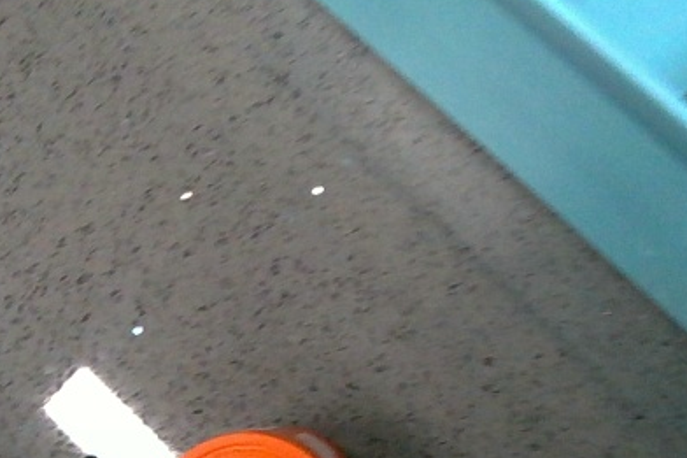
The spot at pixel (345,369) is 0 millimeters above the counter.
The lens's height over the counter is 235 millimeters.
